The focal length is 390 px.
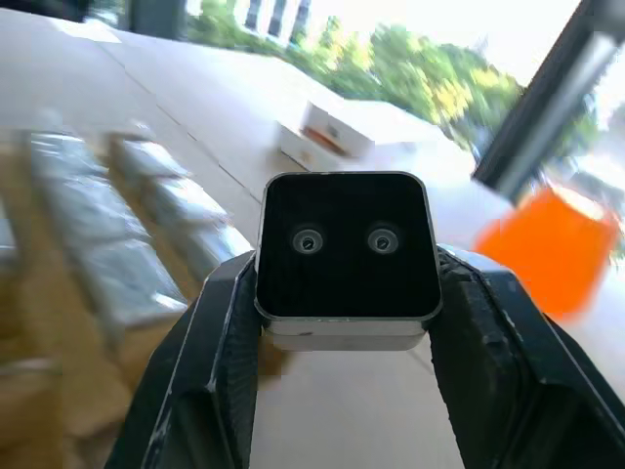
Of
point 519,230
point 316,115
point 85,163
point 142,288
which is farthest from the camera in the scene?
point 316,115

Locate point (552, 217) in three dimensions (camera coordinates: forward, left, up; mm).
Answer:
(270, -173, 11)

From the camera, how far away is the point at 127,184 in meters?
0.212

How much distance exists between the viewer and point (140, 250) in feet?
0.506

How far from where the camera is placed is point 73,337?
129 mm

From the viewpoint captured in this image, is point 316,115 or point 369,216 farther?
point 316,115

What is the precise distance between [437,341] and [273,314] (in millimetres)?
37

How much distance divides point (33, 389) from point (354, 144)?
0.312 meters

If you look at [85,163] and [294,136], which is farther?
[294,136]

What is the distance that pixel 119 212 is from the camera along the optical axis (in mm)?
170

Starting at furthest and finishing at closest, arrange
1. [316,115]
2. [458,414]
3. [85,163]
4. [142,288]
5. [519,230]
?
[316,115], [519,230], [85,163], [142,288], [458,414]

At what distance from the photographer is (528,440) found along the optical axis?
0.061 meters

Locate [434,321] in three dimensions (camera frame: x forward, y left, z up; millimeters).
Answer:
(82, -27, -19)

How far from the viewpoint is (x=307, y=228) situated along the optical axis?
0.304 feet

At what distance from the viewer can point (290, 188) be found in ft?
0.318

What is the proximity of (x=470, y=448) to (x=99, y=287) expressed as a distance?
130 millimetres

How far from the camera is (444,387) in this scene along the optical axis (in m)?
0.081

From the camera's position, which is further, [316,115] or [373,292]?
[316,115]

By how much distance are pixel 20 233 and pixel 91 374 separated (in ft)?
0.240

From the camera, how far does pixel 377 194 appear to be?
0.096 meters

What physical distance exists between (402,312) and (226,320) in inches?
1.46

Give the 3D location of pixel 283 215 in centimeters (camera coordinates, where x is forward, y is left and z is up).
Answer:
(9.4, 0.6, 0.4)
